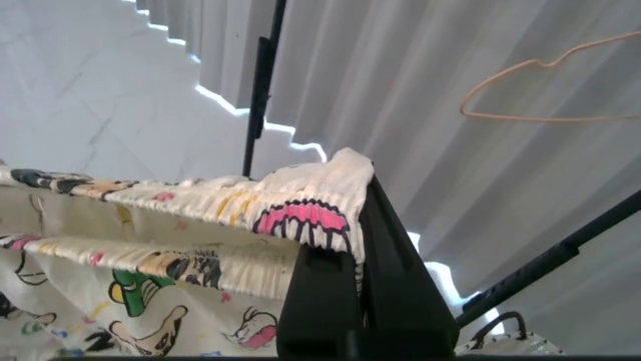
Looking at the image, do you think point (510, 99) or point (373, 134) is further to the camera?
point (373, 134)

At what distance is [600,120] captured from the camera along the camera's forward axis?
811mm

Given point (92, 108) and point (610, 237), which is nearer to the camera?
point (610, 237)

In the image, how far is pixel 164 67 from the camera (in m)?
1.707

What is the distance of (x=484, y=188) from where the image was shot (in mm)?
1103

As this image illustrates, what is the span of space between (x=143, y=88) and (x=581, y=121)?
1745 mm

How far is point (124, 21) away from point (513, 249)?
227.5 centimetres

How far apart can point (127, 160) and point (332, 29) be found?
0.959m

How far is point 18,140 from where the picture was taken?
4.012 ft

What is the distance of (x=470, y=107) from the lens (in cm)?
102.1

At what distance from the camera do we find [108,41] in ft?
5.653

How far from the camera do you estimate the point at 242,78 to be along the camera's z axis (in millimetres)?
1619

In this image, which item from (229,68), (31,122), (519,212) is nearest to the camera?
(519,212)

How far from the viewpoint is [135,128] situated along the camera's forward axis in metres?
1.421

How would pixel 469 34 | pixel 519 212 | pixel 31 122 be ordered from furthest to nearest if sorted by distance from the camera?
1. pixel 31 122
2. pixel 519 212
3. pixel 469 34

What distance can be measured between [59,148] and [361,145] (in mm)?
1202

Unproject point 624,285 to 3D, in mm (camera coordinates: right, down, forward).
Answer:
(933, 317, 980)

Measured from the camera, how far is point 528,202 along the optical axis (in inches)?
41.26

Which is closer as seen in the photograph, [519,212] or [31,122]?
[519,212]

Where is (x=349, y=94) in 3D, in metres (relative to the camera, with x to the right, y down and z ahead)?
(0.122, -0.346, 1.300)

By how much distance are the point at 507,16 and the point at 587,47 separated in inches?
7.98

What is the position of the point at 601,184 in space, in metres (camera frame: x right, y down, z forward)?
(0.792, 0.008, 0.898)

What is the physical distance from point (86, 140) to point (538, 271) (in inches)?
61.32
